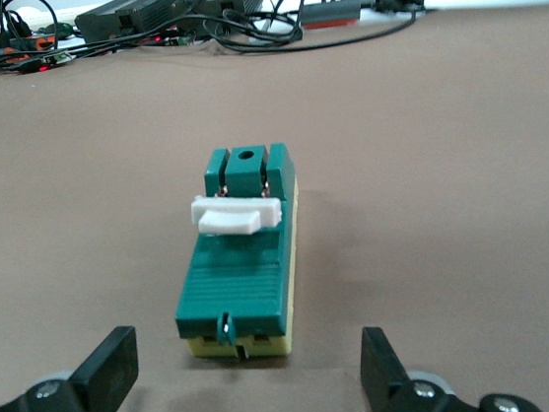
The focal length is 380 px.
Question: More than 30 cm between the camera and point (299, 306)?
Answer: No

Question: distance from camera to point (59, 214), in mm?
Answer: Approx. 274 mm

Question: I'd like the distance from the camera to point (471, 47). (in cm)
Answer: Approx. 41.7 cm

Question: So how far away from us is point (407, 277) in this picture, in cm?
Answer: Approx. 18.3 cm

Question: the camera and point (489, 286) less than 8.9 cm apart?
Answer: No

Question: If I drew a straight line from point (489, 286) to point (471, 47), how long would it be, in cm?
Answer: Approx. 34.5 cm

